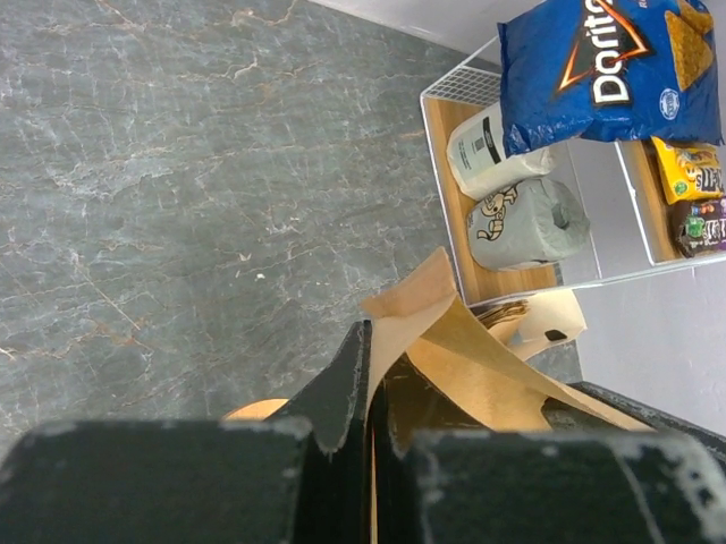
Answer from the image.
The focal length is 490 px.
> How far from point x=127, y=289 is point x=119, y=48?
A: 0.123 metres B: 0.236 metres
B
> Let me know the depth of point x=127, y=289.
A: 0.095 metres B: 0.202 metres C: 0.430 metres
C
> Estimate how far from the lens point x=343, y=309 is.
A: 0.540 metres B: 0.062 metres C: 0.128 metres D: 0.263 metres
A
